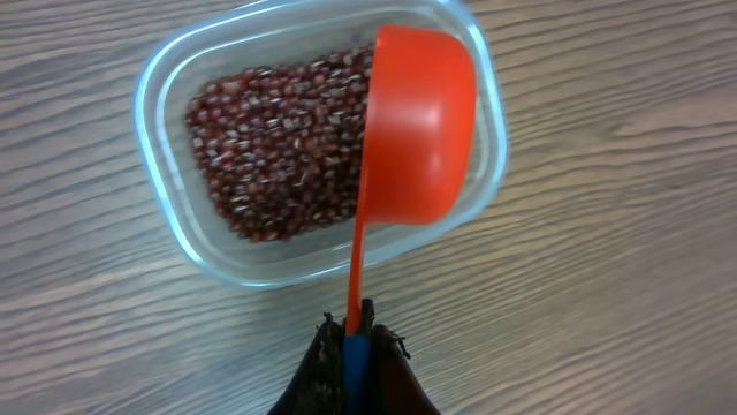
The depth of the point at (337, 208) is 21 cm.
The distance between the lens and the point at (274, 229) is 20 cm.
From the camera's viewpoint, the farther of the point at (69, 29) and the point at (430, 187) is the point at (69, 29).
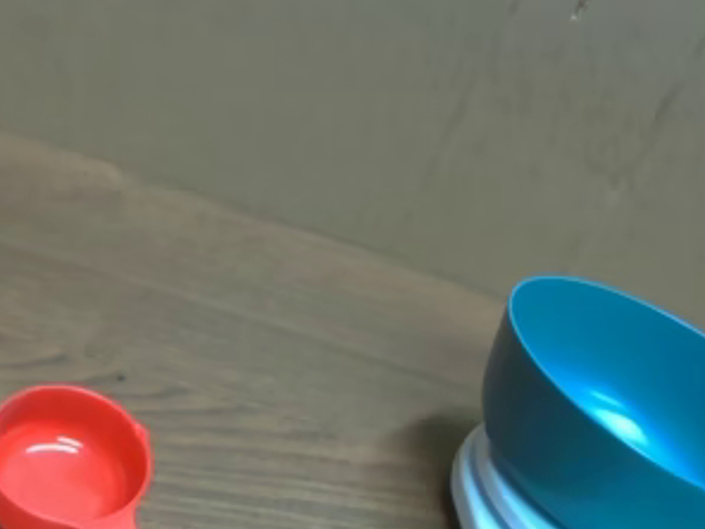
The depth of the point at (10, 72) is 55 cm.
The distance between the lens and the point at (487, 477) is 37 cm.
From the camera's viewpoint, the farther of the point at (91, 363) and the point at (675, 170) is the point at (675, 170).
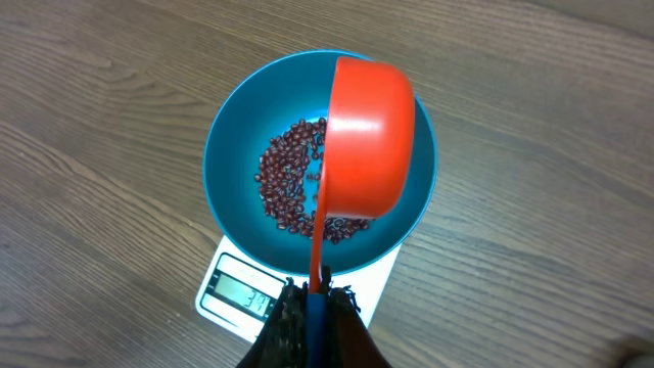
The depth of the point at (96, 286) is 34 cm.
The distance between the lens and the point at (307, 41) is 38 cm.
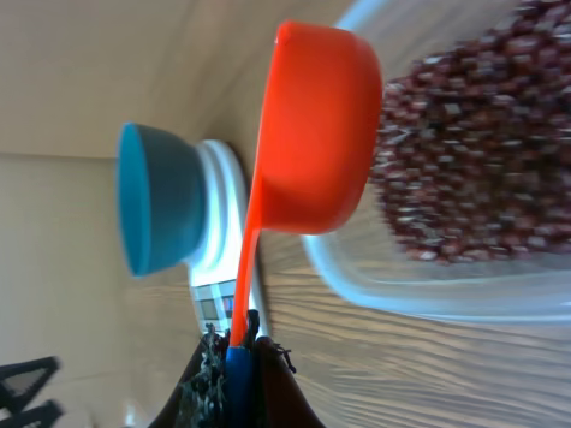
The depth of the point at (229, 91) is 43 cm.
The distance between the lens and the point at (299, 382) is 33 cm.
